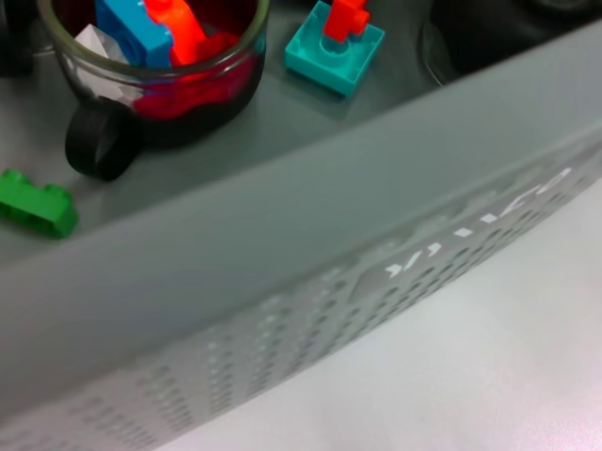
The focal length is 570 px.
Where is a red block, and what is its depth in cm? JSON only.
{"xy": [348, 18], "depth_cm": 22.7}
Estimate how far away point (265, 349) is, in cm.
10.3
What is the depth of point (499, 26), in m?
0.21
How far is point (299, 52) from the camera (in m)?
0.24
